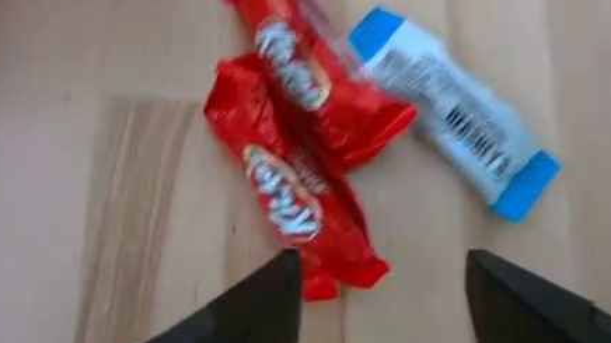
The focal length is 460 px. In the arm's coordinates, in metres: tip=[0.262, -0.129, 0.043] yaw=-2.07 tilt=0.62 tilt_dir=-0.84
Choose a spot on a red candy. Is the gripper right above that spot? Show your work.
Red candy: pixel (345, 115)
Going straight down, the gripper lands at: (346, 275)
Gap right in the image ≈ -0.003 m
Gap up in the image ≈ 0.052 m
Image right, in the arm's axes = (cos(yaw), sin(yaw)) = (cos(-2.07), sin(-2.07)) = (-0.479, -0.878)
Image up, in the arm's axes = (-sin(yaw), cos(yaw)) = (0.878, -0.479)
Move = gap right * image right + gap up * image up = -0.003 * (-0.479, -0.878) + 0.052 * (0.878, -0.479) = (0.047, -0.022) m
New position = tip + move = (0.262, -0.129) + (0.047, -0.022) = (0.309, -0.151) m
Distance to move = sqrt(0.047^2 + (-0.022)^2) = 0.052 m
Lined up (within 0.02 m)? 0.052 >= 0.02, so no
